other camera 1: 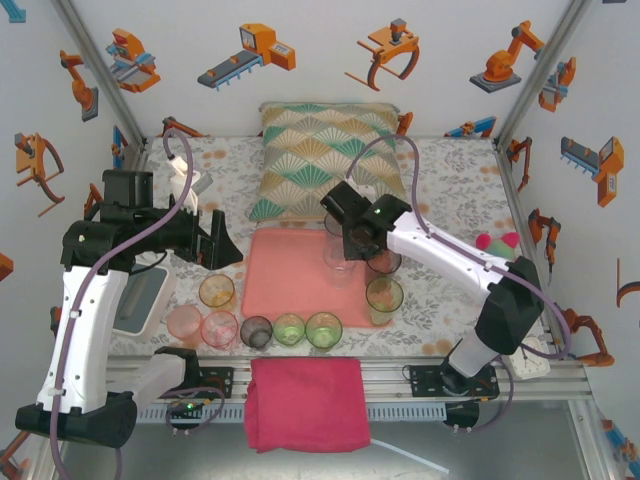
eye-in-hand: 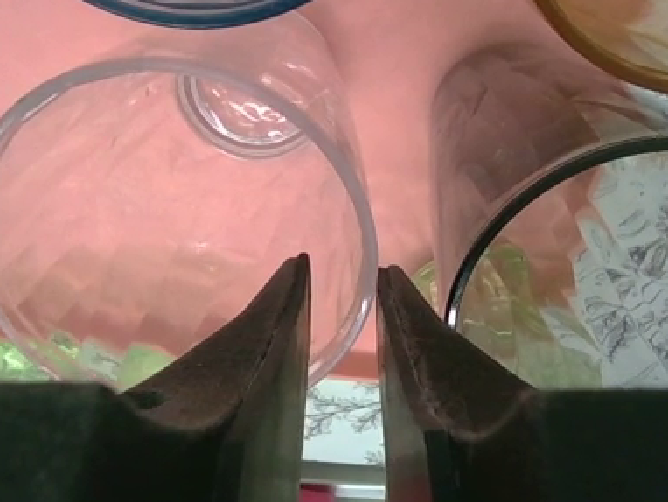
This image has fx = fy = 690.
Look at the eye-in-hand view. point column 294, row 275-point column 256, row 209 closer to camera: point column 294, row 275
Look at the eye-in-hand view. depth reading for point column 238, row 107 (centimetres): 26.3
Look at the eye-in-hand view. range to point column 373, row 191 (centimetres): 28.3
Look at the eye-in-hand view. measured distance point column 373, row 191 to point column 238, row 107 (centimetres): 6.4
